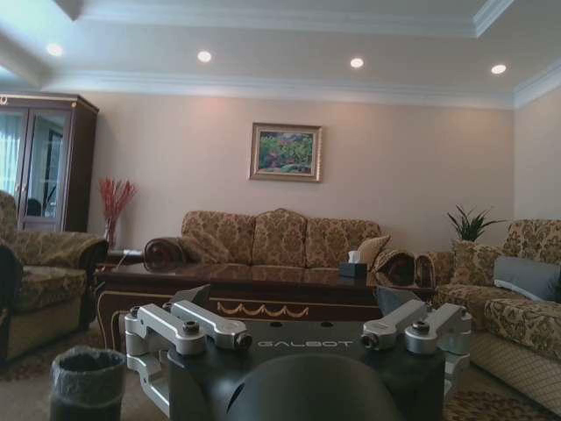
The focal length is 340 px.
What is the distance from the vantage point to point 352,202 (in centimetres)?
387.1

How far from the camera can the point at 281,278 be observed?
181.8 cm

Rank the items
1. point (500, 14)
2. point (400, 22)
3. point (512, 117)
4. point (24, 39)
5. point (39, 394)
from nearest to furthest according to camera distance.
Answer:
point (39, 394), point (500, 14), point (400, 22), point (24, 39), point (512, 117)

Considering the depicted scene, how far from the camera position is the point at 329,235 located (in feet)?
11.541

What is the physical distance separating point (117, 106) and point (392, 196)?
10.957 feet

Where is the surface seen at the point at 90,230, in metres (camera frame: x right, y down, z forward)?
(-2.068, 0.189, 3.816)

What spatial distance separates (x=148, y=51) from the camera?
349.3 centimetres

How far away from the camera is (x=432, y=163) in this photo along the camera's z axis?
3892 mm

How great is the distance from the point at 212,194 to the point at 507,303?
2.966 m

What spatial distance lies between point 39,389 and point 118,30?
2.996 m

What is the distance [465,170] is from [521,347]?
8.840 feet

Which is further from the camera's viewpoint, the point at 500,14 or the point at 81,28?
the point at 81,28

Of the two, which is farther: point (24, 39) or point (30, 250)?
point (24, 39)

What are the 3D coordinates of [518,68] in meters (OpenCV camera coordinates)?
(2.470, -1.472, 3.453)

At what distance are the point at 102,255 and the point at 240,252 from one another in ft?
4.408

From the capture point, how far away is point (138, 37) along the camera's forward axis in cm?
324.6

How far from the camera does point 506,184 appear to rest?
3861mm

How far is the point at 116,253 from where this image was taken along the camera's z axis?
2969mm

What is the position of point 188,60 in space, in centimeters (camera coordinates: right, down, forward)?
(-92.5, -163.2, 363.4)

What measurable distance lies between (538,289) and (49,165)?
4.299 meters

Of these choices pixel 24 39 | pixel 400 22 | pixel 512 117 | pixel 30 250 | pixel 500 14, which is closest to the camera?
pixel 30 250

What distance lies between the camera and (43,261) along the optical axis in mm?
2271

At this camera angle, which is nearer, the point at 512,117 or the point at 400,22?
the point at 400,22
